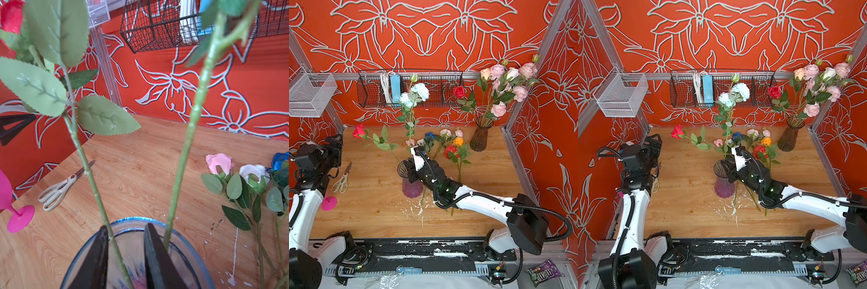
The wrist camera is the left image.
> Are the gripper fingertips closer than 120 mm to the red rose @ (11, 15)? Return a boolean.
false
